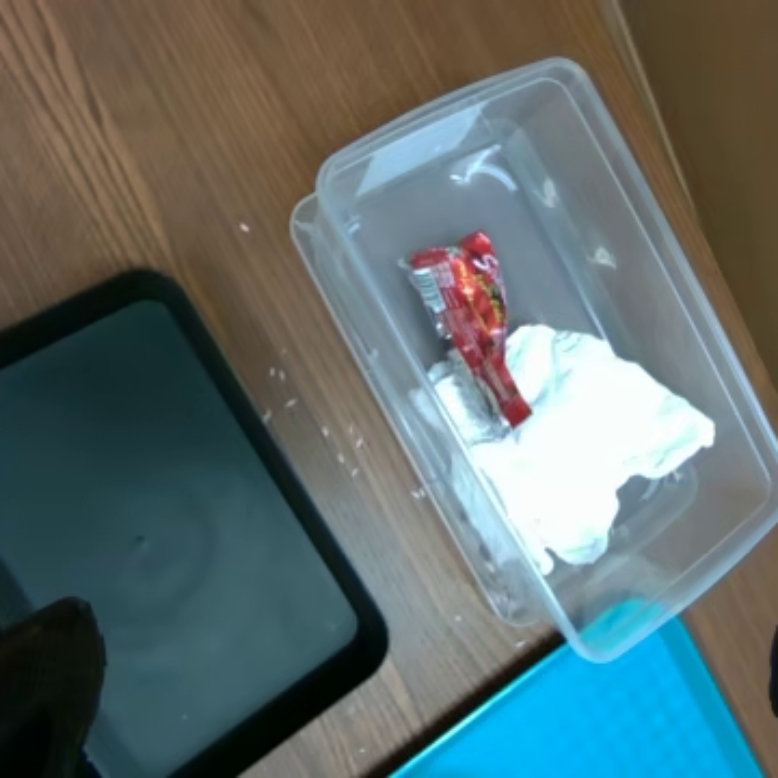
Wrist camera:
1. Is the robot's tool lined up with the red wrapper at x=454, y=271, allowing 1.2 in of error?
Nope
2. If we only count the gripper's forward direction, how far is the red wrapper from the fingertips?
About 15.2 in
